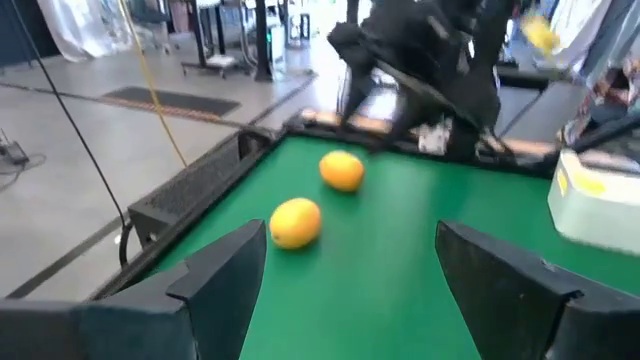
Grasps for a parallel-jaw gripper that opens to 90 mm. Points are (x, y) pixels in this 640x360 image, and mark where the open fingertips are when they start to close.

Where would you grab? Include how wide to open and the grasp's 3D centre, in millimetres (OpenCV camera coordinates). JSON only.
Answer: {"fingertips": [[265, 220], [327, 235]], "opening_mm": 87, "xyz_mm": [-35, 58, 425]}

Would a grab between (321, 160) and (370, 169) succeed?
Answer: No

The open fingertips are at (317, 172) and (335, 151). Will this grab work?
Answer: No

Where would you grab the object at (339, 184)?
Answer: [[318, 176], [366, 173]]

